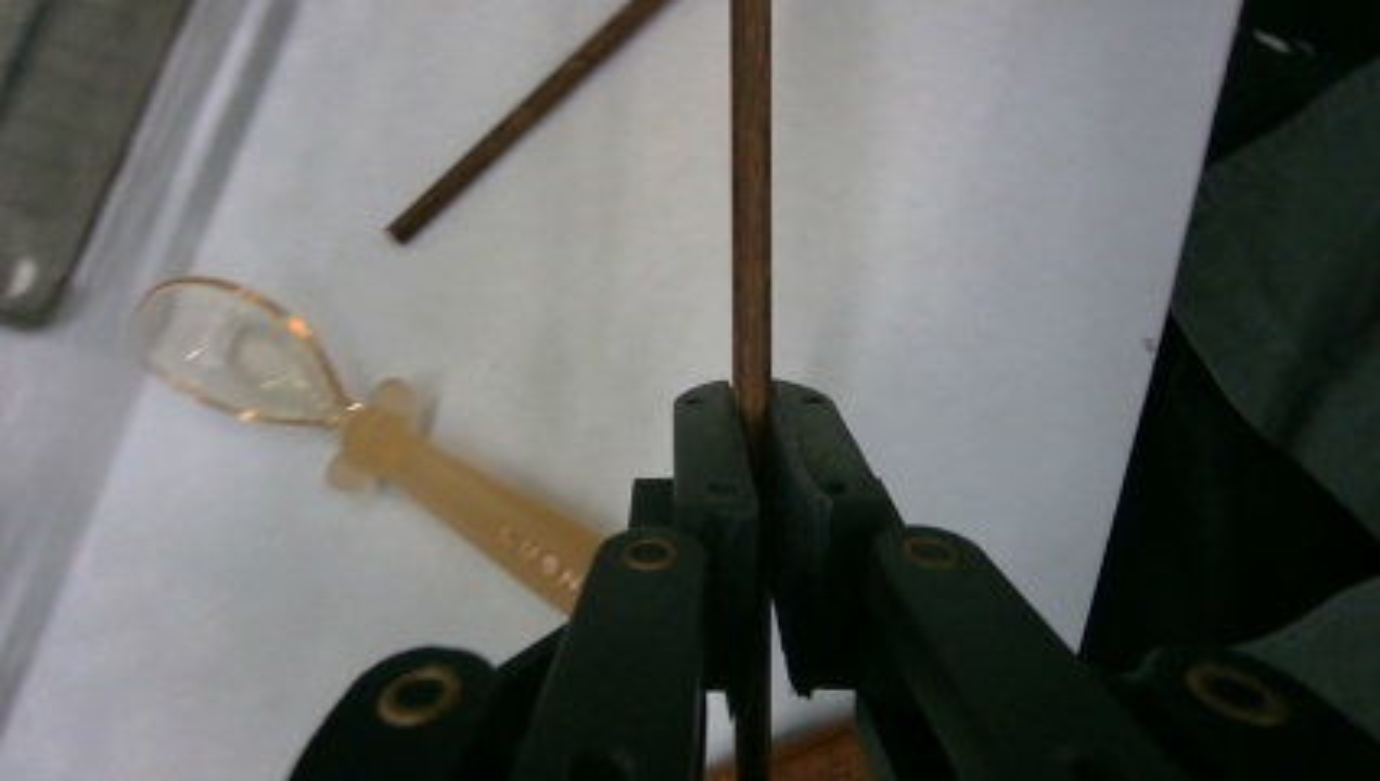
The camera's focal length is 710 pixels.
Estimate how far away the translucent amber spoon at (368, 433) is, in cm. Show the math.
Actual span ≈ 2.7 cm
Edges: (336, 486), (401, 380)
Span in pixels = sqrt((401 - 336)^2 + (486 - 380)^2) = 124 px
Depth = focal length * actual span / span in pixels = 710 * 2.7 / 124 = 15.5 cm
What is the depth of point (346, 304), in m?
0.167
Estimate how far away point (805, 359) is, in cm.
16.3
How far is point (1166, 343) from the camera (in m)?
0.225
